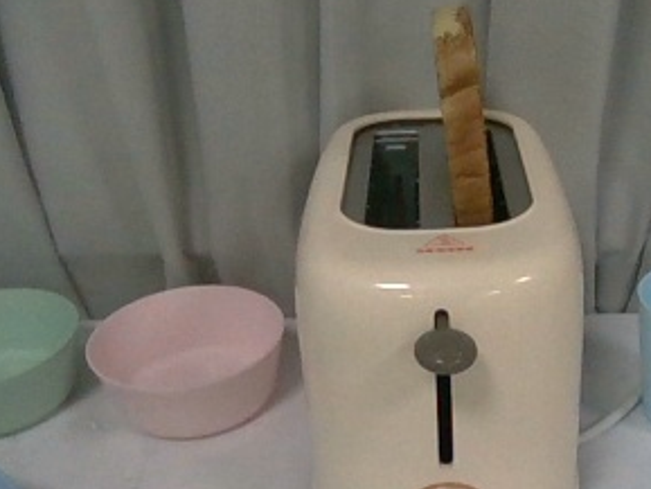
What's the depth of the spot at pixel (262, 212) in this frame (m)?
Looks like 0.570 m.

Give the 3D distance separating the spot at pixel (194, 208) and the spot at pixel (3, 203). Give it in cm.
Somewhere around 11.9 cm.

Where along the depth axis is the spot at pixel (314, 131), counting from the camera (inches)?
About 21.5 in.

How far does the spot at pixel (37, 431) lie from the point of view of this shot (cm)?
I'd say 54.4 cm.

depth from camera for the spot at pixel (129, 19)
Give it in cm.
51.1 cm from the camera.

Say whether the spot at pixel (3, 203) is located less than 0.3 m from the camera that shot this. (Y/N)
N.

